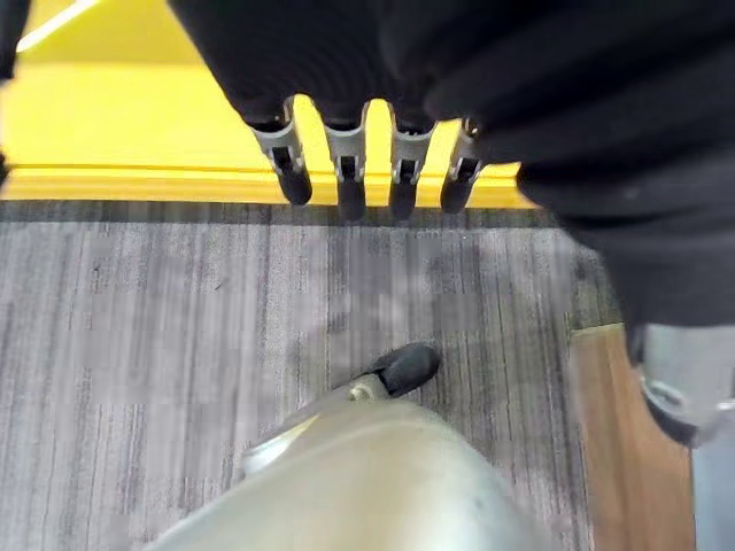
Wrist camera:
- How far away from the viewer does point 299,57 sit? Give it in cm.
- Roughly 6.5 cm.
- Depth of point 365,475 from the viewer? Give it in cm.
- Roughly 14.4 cm.
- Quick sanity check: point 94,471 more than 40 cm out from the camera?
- Yep.
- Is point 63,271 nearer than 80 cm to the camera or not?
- Yep.
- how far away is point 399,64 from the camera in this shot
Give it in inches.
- It's roughly 2.3 in from the lens.
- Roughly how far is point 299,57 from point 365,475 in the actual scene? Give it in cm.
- Around 14.0 cm.
